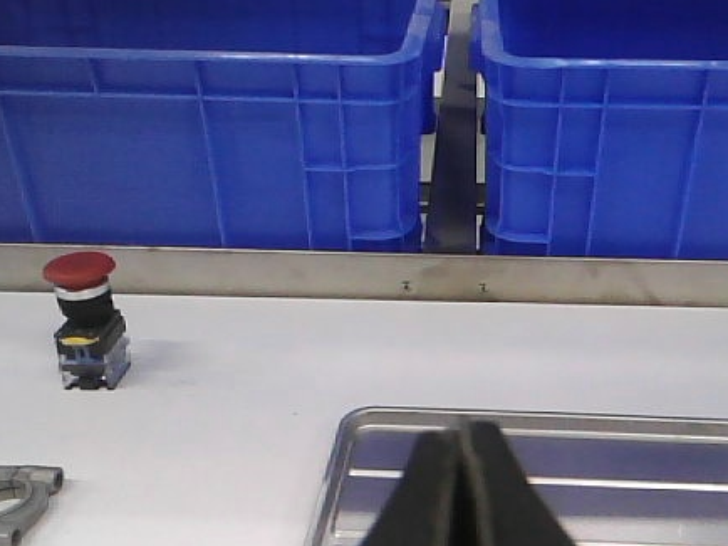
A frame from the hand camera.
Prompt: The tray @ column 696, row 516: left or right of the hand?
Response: Right

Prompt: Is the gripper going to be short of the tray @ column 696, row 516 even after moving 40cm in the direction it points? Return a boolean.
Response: False

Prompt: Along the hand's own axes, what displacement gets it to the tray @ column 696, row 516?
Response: Right: 11.5cm / down: 17.5cm / forward: 22.1cm

